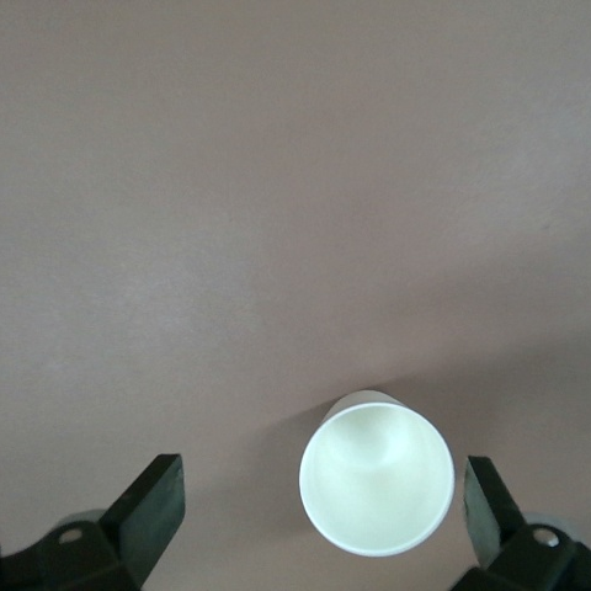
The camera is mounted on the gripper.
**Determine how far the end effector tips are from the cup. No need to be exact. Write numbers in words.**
sixteen centimetres

